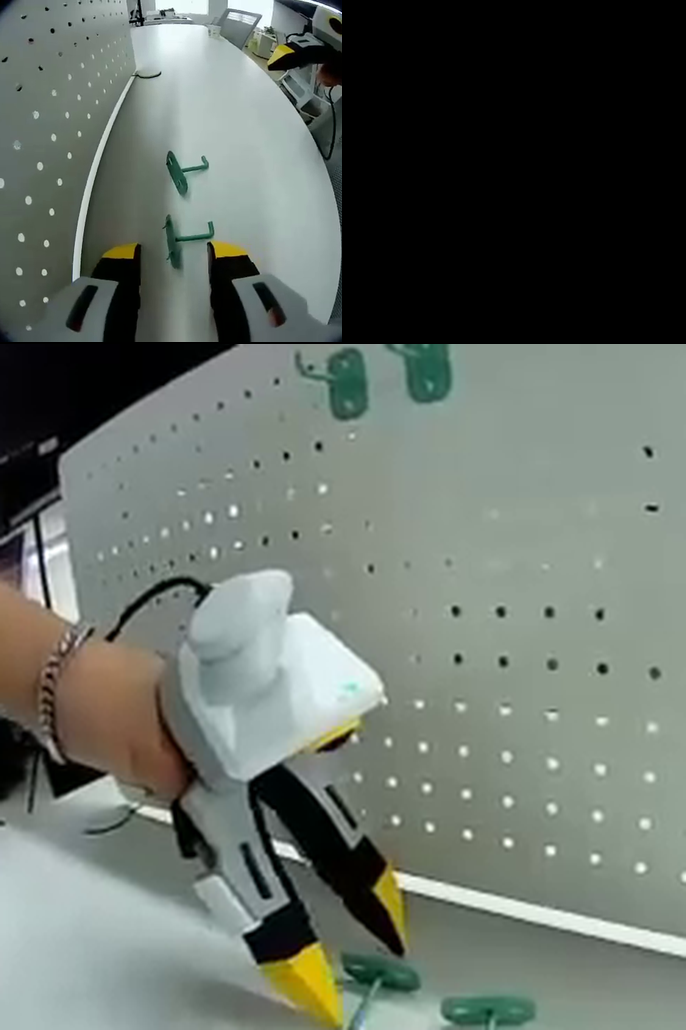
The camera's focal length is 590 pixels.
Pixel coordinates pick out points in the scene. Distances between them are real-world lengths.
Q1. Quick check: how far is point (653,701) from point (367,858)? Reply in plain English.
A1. Estimated: 167 mm.

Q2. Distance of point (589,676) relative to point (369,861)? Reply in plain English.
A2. That's roughly 149 mm.

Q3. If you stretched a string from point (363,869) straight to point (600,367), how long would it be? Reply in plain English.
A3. 280 mm or so.

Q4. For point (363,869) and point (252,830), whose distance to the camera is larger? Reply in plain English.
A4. The farther one is point (363,869).

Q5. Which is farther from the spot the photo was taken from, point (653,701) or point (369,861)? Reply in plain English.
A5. It's point (369,861).

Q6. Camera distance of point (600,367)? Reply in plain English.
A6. The camera is 227 mm from point (600,367).

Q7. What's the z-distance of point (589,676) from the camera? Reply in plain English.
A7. Estimated at 269 mm.

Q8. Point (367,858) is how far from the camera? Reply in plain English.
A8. It's roughly 302 mm from the lens.

